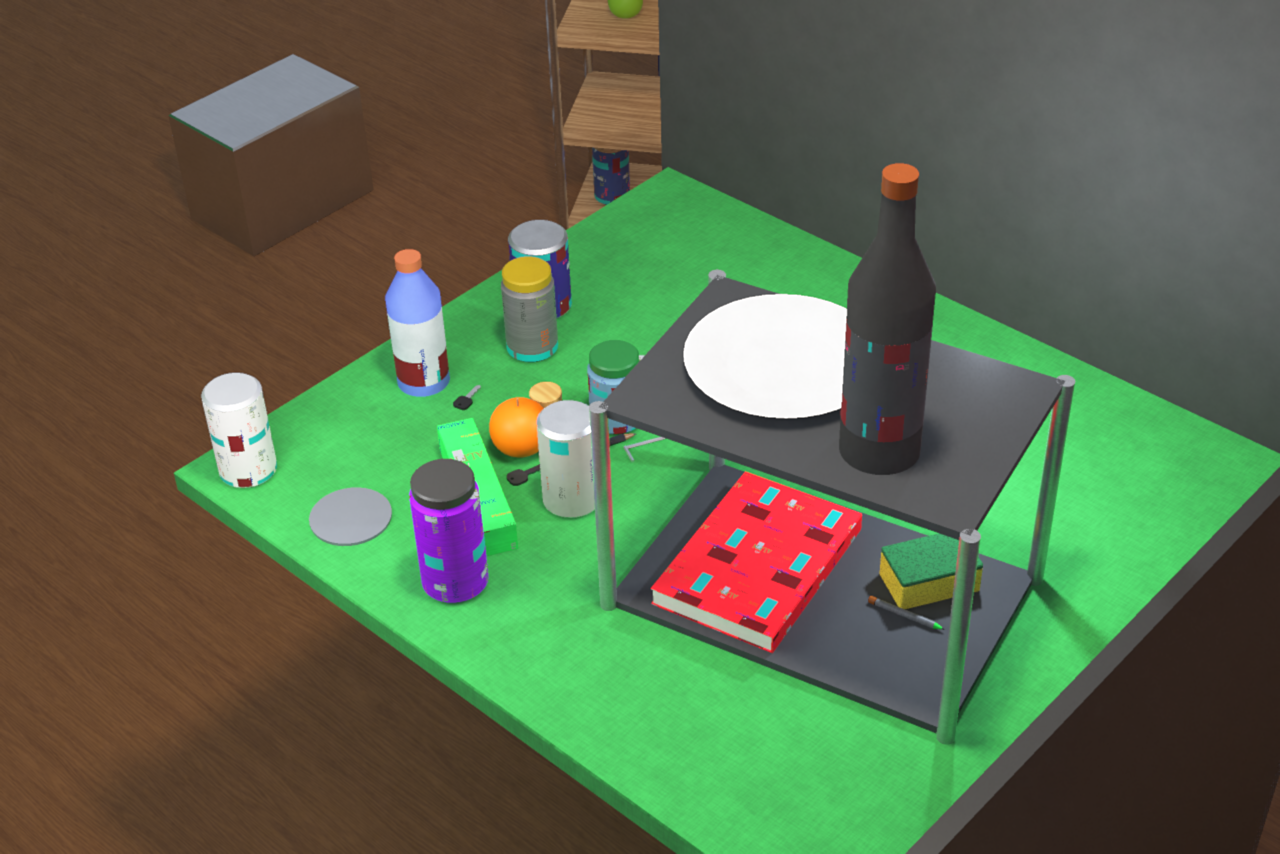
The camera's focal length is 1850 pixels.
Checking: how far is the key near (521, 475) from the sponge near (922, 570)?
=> I get 48 cm.
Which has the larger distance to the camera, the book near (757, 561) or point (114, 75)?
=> Point (114, 75) is the more distant one.
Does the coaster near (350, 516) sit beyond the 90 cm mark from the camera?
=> yes
